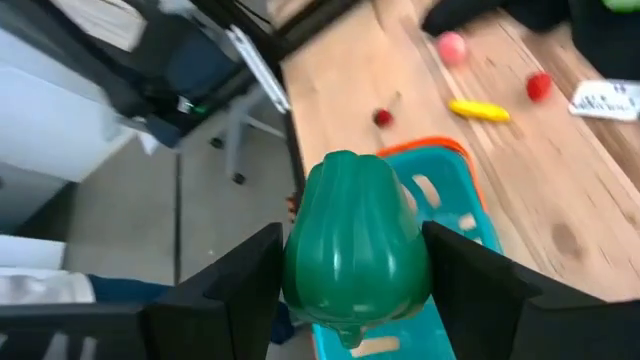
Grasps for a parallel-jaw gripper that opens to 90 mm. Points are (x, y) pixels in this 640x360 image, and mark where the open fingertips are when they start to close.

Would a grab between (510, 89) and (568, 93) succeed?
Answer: Yes

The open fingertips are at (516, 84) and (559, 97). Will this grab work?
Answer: Yes

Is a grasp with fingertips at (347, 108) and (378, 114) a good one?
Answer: No

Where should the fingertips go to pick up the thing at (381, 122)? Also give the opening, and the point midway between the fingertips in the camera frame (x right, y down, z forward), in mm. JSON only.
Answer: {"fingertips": [[375, 103], [391, 136]], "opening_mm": 60, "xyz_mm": [77, -81, 432]}

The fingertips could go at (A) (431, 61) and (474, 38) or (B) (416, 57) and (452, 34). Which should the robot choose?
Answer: A

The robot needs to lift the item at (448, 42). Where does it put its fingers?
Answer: [[433, 62], [474, 41]]

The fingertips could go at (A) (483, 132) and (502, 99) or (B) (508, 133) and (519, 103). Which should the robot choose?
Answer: A

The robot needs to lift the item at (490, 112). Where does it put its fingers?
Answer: [[473, 127], [485, 98]]

